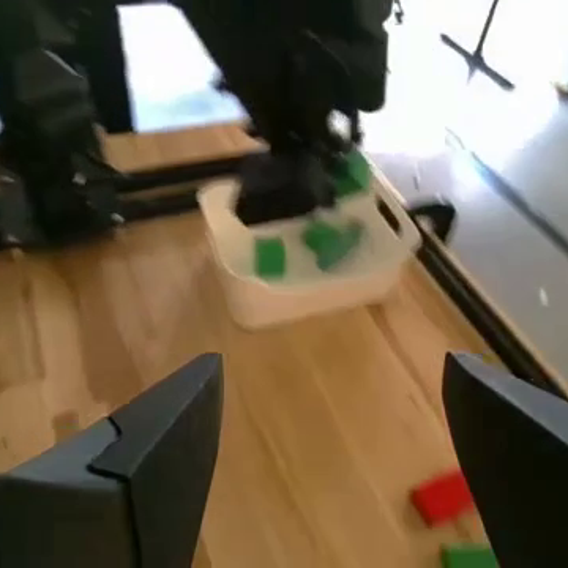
Scanning the photo from the right edge inward, does the green block at (269,253) show up earlier than the red block at (440,499)?
no
Would sliding the red block at (440,499) a little rightward in the image bring it nearer to the green block at (269,253)?
no
